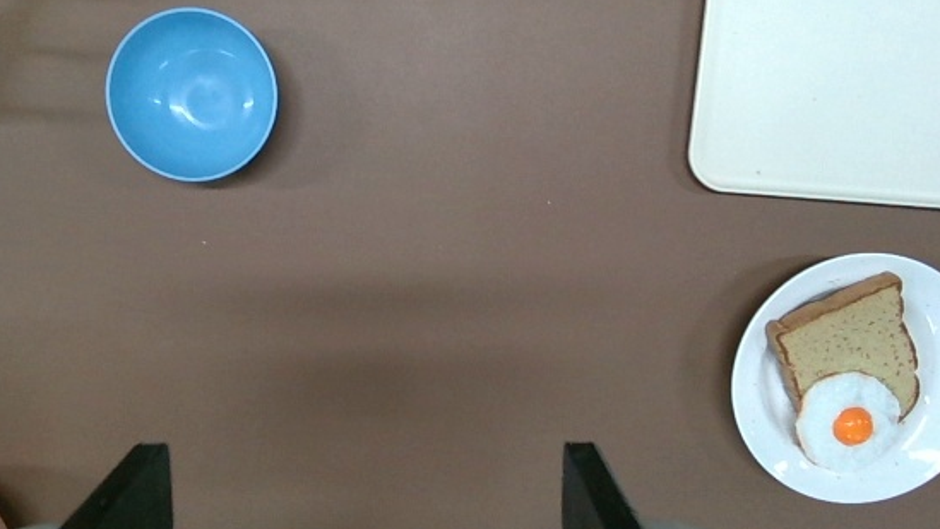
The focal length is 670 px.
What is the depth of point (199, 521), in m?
0.61
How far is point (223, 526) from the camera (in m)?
0.61
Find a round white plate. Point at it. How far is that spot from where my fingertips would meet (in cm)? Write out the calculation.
Where the fingertips would meet: at (369, 457), depth ≈ 16.4 cm
Round white plate: at (922, 454), depth ≈ 56.9 cm
Ahead = object depth - fingertip depth = 56.9 - 16.4 = 40.5 cm
Right of the fingertips ≈ 45.2 cm
Down from the fingertips ≈ 15.2 cm
Total distance = sqrt(ahead^2 + right^2 + down^2) = sqrt(40.5^2 + 45.2^2 + 15.2^2) = 62.6 cm
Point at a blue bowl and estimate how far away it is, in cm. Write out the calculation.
Location: (190, 86)
Opposite edges: (191, 7), (191, 180)
Apparent size = 180 - 7 = 173 px
Actual size ≈ 13.8 cm
Distance from the camera = focal length * actual size / apparent size = 670 * 13.8 / 173 = 53.4 cm
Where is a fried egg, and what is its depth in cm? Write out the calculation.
Location: (848, 416)
Opposite edges: (835, 469), (861, 373)
Apparent size = sqrt((861 - 835)^2 + (469 - 373)^2) = 99 px
Actual size ≈ 8.8 cm
Distance from the camera = focal length * actual size / apparent size = 670 * 8.8 / 99 = 59.6 cm
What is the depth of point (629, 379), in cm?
59.3
